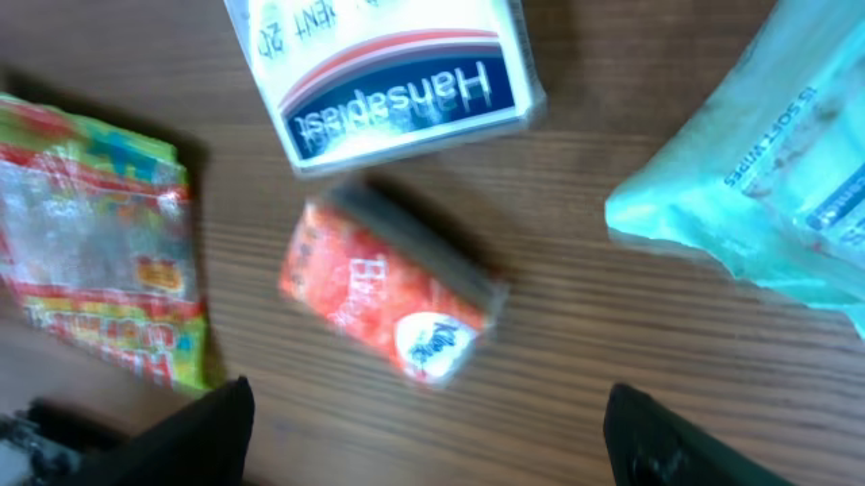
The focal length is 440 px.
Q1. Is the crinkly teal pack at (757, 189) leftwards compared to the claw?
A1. nope

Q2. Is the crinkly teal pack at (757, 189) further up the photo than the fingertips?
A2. yep

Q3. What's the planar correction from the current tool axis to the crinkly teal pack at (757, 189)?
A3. right by 2.7 inches, up by 1.7 inches

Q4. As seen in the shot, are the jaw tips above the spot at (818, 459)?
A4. yep

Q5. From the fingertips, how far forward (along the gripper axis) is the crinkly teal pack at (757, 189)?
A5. 0.6 inches

